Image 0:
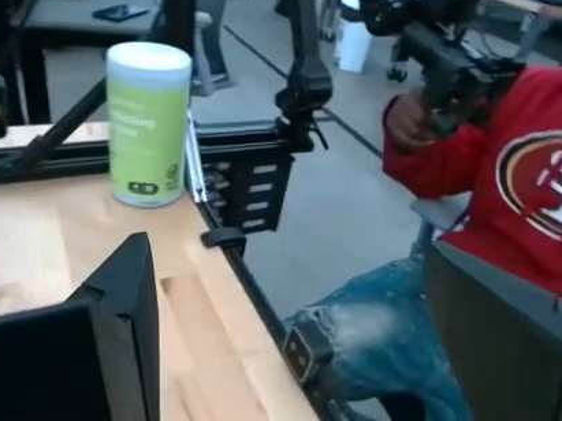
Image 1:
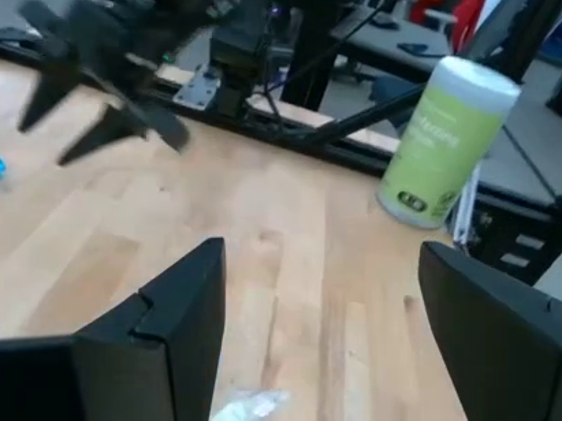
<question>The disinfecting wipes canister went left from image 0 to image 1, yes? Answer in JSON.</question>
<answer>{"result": "no"}</answer>
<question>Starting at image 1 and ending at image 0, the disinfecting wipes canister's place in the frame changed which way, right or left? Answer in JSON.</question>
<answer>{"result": "left"}</answer>
